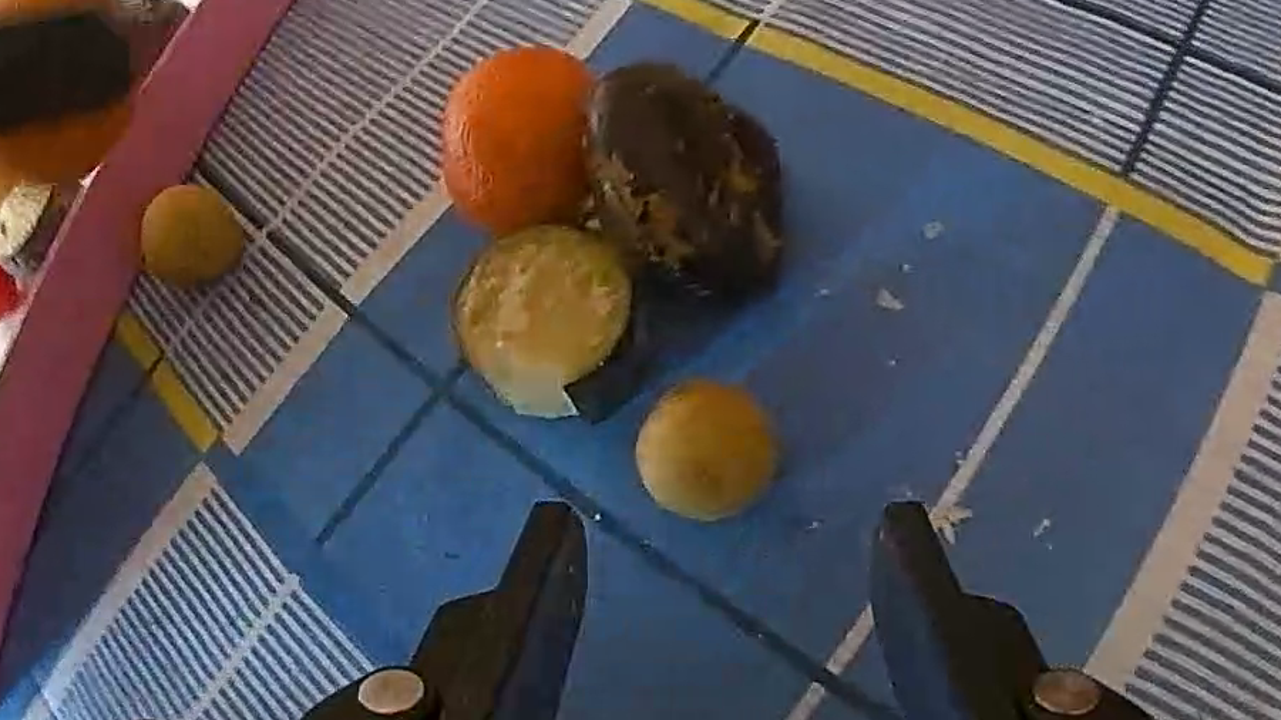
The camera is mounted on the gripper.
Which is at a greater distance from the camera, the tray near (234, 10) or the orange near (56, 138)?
The tray, it's more distant.
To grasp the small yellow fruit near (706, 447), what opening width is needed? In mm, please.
That'd be about 24 mm.
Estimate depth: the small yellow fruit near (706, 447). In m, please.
The depth is 0.139 m.
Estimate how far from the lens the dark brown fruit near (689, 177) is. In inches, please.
The depth is 5.7 in.
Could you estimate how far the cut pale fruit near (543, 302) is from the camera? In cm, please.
15.3 cm or so.
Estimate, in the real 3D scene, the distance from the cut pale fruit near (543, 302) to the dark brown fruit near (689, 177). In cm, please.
Looks like 3.5 cm.
